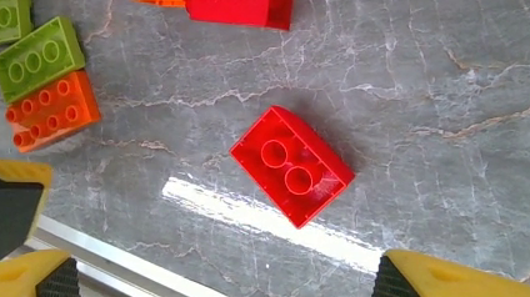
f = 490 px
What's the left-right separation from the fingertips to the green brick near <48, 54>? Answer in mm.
Around 105mm left.
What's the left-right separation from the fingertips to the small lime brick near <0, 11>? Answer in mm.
Around 142mm left.
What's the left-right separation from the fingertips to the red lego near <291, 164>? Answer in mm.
Around 30mm right.
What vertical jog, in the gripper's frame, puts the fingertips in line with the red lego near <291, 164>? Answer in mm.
The gripper should go 53mm down.
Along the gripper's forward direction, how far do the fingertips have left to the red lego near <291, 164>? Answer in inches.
4.4in from the fingertips.
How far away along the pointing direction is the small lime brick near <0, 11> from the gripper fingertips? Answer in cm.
Close to 22.9cm.
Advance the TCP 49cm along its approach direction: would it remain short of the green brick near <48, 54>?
no
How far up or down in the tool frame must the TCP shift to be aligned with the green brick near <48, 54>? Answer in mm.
Move the gripper 37mm down.
